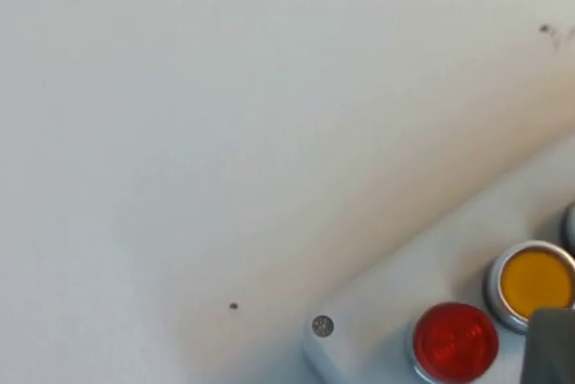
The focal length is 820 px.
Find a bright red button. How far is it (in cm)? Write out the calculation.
Pixel: (456, 341)
Opposite edges: (411, 344), (498, 344)
Size in the image = 498 - 411 = 87 px
Real size ~ 2.6 cm
Distance from the camera = focal length * real size / size in the image = 820 * 2.6 / 87 = 24.5 cm
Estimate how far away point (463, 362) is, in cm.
24.6
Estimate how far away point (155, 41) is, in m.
0.370
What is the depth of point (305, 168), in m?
0.354
